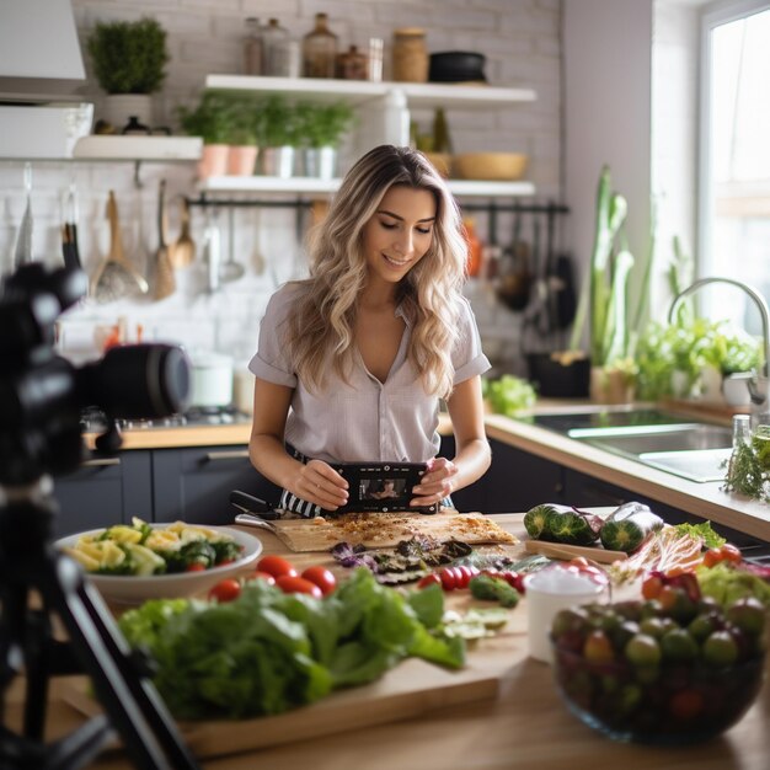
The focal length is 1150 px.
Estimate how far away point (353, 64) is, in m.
4.305
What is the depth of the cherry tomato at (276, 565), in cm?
179.8
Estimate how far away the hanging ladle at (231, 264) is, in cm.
448.0
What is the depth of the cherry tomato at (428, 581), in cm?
185.1
